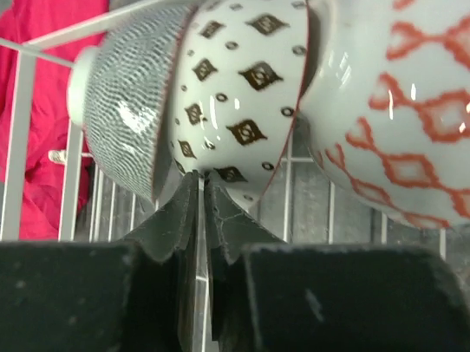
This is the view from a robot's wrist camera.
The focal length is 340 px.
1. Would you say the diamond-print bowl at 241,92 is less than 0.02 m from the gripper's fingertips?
no
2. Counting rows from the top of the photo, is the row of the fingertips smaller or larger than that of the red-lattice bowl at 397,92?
larger
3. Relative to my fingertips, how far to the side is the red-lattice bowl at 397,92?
right by 0.058 m
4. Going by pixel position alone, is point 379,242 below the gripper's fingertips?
yes
